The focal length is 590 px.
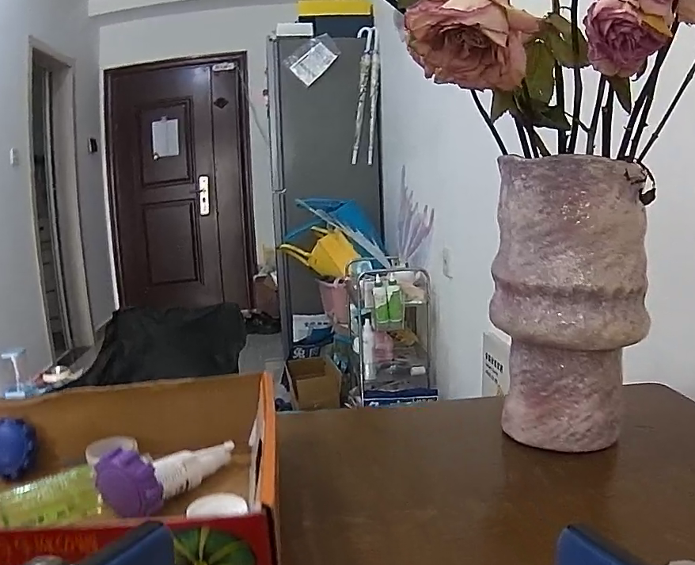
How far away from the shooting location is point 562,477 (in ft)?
1.35

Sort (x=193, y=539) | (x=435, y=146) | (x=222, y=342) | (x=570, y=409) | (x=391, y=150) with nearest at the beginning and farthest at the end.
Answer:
(x=193, y=539) < (x=570, y=409) < (x=222, y=342) < (x=435, y=146) < (x=391, y=150)

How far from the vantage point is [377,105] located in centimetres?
294.5

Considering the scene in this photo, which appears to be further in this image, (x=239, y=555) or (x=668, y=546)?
(x=668, y=546)

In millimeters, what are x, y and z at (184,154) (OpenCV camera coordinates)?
(-1296, -1049, 4540)

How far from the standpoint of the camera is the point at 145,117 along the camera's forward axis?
4454mm

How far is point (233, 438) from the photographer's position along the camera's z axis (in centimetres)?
47.8

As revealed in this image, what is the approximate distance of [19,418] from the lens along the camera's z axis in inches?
17.60

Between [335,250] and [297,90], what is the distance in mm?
927

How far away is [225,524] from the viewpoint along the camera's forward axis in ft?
0.84

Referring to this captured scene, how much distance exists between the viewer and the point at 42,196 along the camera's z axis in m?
3.43

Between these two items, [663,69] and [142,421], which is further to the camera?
[663,69]

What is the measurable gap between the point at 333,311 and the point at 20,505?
2.40m

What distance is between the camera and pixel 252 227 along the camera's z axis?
15.349 ft

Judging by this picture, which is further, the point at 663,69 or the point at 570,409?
the point at 663,69

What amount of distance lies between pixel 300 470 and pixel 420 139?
1.86 m

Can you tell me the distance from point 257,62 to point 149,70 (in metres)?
0.88

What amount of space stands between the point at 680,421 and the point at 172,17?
15.633ft

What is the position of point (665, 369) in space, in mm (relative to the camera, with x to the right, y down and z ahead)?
(429, 104, 709)

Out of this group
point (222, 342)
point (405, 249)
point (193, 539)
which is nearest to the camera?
point (193, 539)

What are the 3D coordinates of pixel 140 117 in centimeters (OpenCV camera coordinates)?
(-165.0, -137.4, 444.4)

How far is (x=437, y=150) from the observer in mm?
1928

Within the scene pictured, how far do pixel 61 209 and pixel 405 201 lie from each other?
261.5 cm
